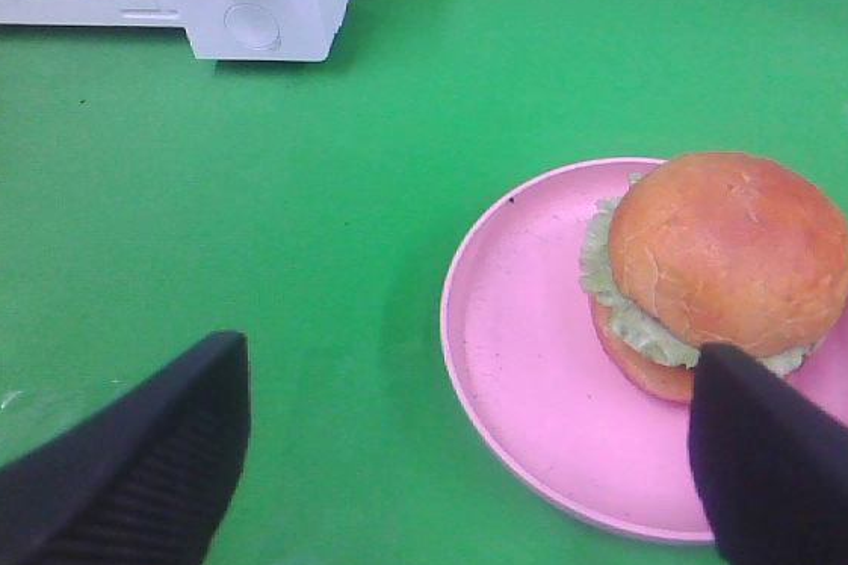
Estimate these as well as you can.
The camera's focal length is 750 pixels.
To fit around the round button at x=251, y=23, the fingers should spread 34 millimetres.
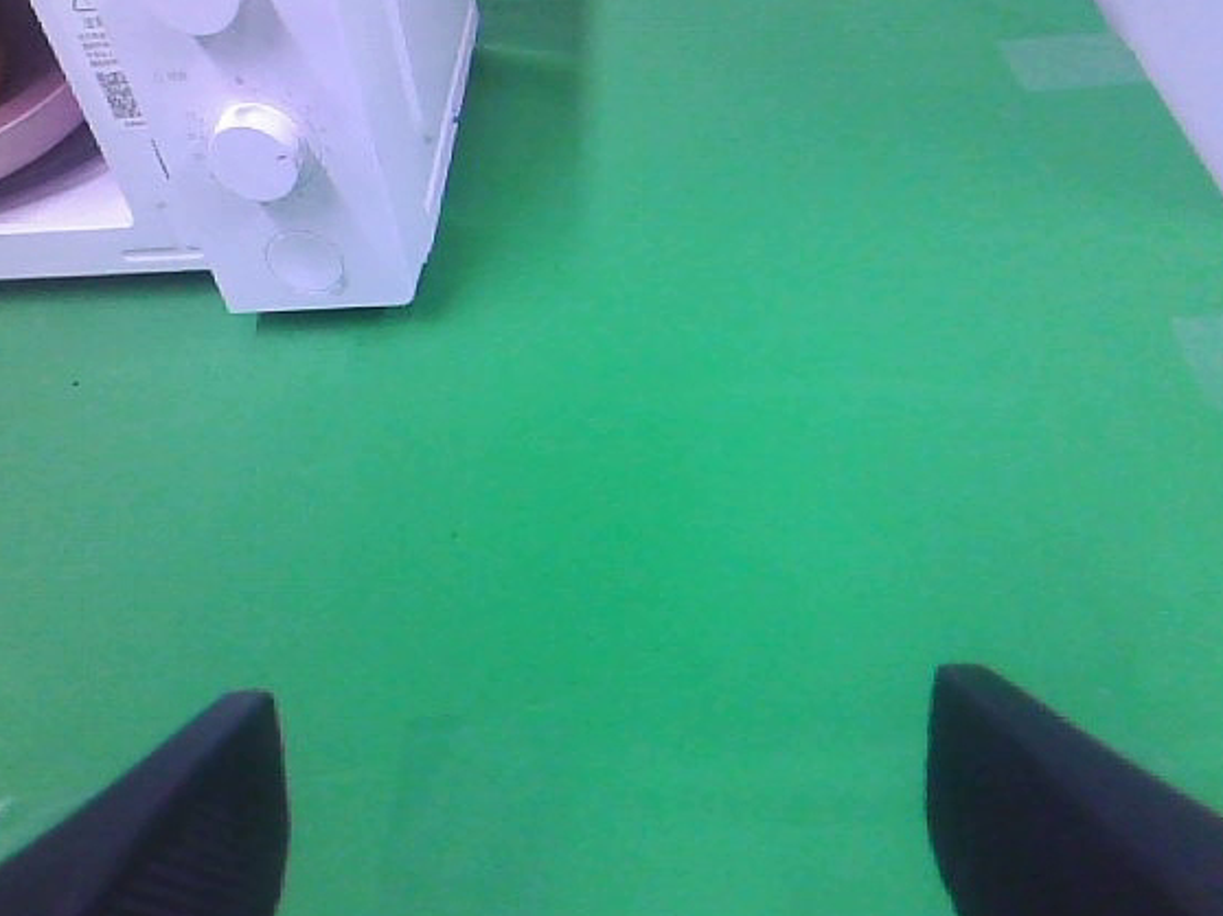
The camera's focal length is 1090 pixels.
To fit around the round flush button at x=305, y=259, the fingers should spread 34 millimetres.
